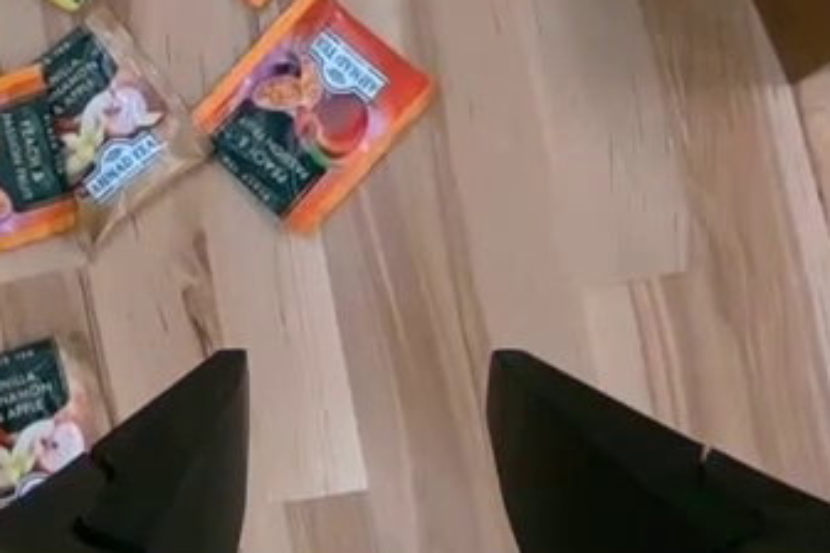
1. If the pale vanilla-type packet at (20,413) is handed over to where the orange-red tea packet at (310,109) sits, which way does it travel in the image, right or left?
right
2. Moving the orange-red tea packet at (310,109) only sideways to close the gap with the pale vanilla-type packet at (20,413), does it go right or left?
left
